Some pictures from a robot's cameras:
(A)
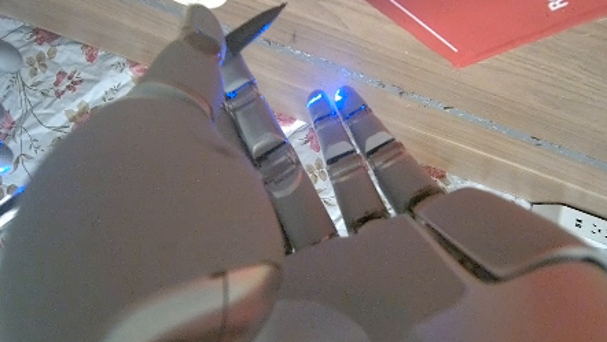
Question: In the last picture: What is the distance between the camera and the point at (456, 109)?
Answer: About 13.9 in.

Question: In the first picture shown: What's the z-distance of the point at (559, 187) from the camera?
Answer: Close to 19.1 in.

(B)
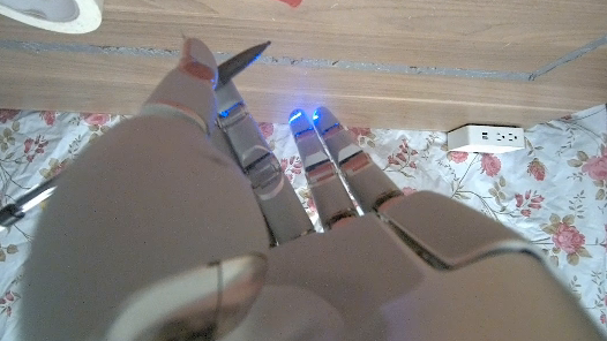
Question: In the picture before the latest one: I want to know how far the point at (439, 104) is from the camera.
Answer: The point at (439, 104) sits about 14.1 in away.

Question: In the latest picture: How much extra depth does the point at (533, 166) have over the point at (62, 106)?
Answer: Estimated 4.2 in.

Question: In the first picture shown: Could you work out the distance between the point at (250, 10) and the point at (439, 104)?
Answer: About 9.1 in apart.

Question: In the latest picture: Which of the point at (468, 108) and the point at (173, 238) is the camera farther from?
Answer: The point at (468, 108) is further away.

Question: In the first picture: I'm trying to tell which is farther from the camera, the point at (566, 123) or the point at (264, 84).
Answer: The point at (264, 84), by depth.

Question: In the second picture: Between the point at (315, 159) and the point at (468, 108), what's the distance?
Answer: Around 19.5 in.

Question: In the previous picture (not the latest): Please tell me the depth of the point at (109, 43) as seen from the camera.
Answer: Around 21.5 in.

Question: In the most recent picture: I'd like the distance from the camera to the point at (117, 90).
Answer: It's about 17.7 in away.

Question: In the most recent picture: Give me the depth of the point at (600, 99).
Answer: The depth is 18.1 in.

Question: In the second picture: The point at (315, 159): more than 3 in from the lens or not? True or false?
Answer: true

